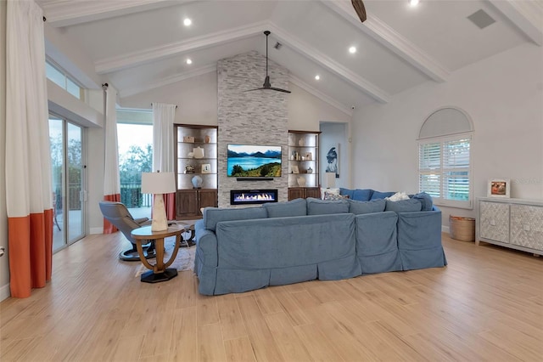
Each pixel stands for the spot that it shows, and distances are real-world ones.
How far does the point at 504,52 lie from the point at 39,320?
7588 millimetres

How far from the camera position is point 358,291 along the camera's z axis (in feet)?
9.86

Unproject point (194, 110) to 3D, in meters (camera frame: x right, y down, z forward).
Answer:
(-2.22, -2.02, 7.71)

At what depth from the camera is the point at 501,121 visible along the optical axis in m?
4.88

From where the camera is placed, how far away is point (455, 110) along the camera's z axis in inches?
223

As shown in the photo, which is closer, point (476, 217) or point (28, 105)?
point (28, 105)

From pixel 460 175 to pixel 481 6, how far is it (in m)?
3.08

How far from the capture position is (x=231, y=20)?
5.74m

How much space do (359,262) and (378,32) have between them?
446 centimetres

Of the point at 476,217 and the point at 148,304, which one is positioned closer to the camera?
the point at 148,304

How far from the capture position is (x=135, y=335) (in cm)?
218

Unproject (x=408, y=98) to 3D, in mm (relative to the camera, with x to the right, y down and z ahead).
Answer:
(3520, -2125, 6867)

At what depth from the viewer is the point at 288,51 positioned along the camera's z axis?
7359 mm

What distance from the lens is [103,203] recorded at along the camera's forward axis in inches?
160

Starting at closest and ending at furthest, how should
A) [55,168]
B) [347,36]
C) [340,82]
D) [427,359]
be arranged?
[427,359]
[55,168]
[347,36]
[340,82]

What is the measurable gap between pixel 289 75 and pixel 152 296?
24.6 ft

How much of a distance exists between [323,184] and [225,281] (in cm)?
685

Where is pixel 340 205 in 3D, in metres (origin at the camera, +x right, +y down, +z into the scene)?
(0.92, 0.32, 3.54)

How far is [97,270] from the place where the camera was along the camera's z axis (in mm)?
3654

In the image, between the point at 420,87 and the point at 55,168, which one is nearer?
the point at 55,168

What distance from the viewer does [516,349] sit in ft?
6.57

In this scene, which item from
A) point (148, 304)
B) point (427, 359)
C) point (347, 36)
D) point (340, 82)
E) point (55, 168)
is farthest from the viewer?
point (340, 82)

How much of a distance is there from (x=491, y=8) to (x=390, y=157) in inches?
154
